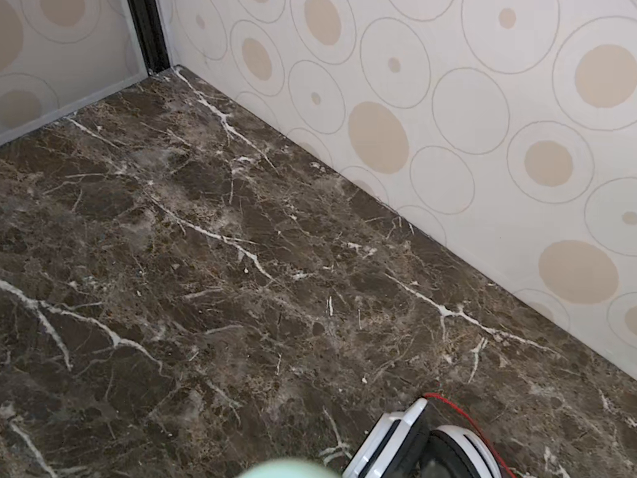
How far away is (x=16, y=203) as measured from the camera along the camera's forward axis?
2.034ft

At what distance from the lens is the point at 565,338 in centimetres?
54.7

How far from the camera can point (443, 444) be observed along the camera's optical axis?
0.382 meters

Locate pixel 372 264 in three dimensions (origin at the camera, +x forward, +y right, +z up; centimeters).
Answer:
(60.0, 8.3, -3.6)

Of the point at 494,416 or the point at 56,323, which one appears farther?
the point at 56,323

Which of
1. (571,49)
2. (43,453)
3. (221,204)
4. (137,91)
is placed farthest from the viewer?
(137,91)

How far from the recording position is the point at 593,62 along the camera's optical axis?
358 mm

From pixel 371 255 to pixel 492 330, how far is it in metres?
0.203

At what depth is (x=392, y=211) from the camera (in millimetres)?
660

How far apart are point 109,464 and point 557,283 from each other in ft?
1.840

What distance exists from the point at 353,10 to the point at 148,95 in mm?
391

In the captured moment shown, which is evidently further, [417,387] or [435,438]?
[417,387]

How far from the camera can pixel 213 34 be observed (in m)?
0.720

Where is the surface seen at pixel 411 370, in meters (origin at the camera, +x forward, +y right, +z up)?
(0.513, 0.121, -0.159)

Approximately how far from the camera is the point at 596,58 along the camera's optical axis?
13.94 inches

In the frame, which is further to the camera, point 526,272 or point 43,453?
point 526,272

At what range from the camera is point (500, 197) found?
1.708 ft

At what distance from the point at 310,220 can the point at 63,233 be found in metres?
0.298

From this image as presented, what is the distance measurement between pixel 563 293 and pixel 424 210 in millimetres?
237

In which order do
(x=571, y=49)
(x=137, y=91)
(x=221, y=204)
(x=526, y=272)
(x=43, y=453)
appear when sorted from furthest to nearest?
(x=137, y=91)
(x=221, y=204)
(x=526, y=272)
(x=43, y=453)
(x=571, y=49)

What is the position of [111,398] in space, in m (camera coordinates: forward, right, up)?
(0.489, -0.206, -0.157)

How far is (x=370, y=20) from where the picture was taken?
51.0 cm

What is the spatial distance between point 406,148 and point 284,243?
8.44 inches
